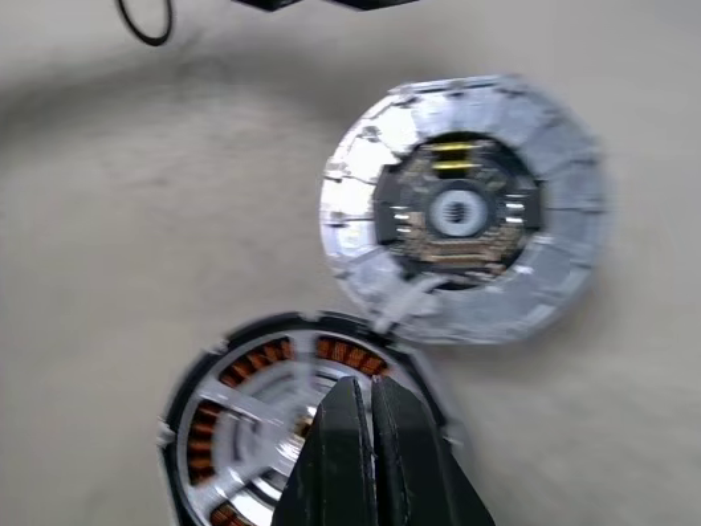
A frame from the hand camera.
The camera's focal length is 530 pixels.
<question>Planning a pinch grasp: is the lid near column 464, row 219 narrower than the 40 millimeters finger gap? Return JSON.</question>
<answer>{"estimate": false}</answer>
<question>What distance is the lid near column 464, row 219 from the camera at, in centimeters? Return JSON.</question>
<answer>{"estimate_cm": 16}</answer>
